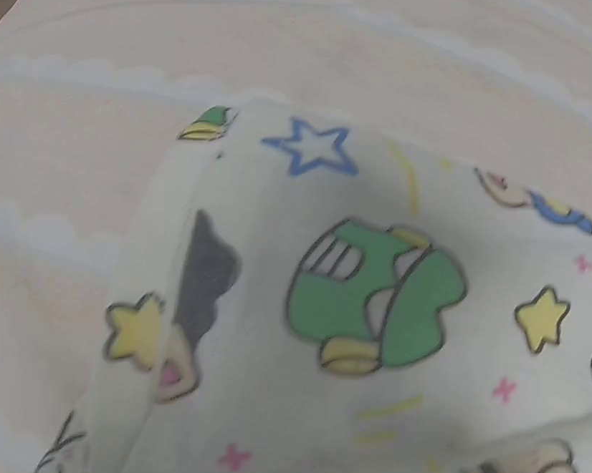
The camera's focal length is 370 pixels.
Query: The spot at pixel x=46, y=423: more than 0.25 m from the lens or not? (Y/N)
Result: N
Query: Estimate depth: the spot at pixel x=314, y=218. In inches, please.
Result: Around 5 in
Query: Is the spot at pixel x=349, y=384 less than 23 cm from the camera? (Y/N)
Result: Y
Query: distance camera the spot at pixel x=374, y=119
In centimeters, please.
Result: Around 15 cm
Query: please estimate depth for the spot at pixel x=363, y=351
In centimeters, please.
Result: Around 10 cm
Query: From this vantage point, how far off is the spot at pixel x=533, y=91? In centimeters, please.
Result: Around 16 cm
